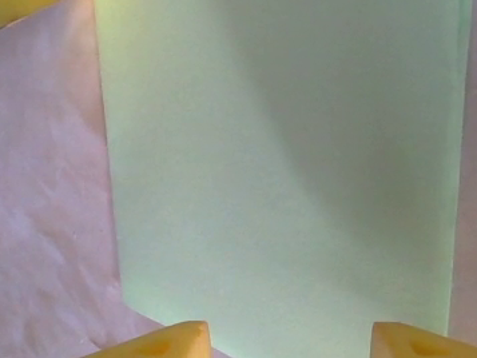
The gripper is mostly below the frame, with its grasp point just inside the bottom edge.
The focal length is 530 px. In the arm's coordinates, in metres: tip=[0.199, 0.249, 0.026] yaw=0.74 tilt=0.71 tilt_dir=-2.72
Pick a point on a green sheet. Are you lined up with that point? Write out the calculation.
Green sheet: at (283, 31)
Spot straight below the gripper: (346, 308)
Gap right in the image ≈ -0.016 m
Gap up in the image ≈ 0.055 m
Image right, in the arm's axes = (cos(yaw), sin(yaw)) = (cos(0.74), sin(0.74)) = (0.738, 0.674)
Image up, in the arm's axes = (-sin(yaw), cos(yaw)) = (-0.674, 0.738)
Move = gap right × image right + gap up × image up = -0.016 × (0.738, 0.674) + 0.055 × (-0.674, 0.738) = (-0.049, 0.030) m
Goal = tip + move = (0.199, 0.249) + (-0.049, 0.030) = (0.150, 0.279) m
Length of the move = √((-0.049)² + 0.030²) = 0.057 m
Lined up (within 0.02 m)? 0.057 ≥ 0.02, so no
